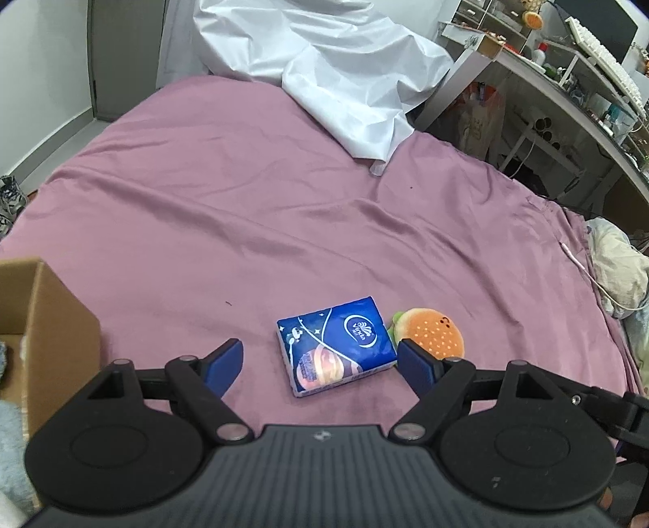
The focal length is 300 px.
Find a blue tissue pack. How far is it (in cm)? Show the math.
Location: (332, 347)
Opposite edges: (284, 360), (386, 331)
Size in the image = sqrt((386 - 284)^2 + (360 - 331)^2) = 106 px
Physical size ≈ 7.4 cm
Depth = focal length * physical size / size in the image = 300 * 7.4 / 106 = 20.9 cm
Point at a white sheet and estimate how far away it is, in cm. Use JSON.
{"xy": [355, 68], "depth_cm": 52.6}
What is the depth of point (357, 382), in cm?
20.8
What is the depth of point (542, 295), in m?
0.321
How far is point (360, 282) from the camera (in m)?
0.262
